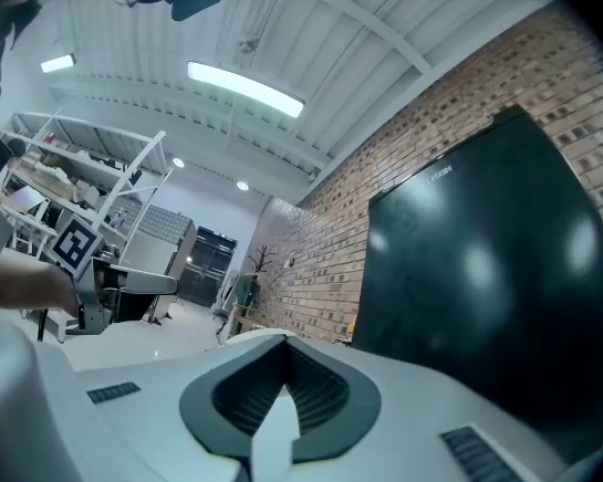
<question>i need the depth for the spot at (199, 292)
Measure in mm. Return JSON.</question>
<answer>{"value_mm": 5276}</answer>
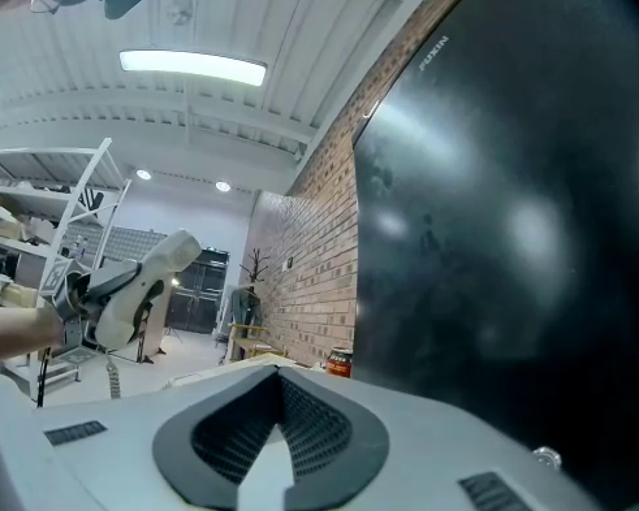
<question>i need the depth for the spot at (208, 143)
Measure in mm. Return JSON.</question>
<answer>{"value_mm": 1916}</answer>
